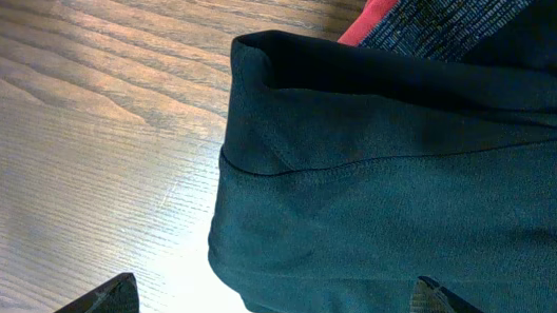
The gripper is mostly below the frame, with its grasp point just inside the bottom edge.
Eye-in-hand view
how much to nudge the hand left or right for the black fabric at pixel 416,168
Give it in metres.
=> Right by 0.059 metres.
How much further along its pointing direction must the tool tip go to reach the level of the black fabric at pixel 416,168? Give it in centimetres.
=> 6.1 centimetres.
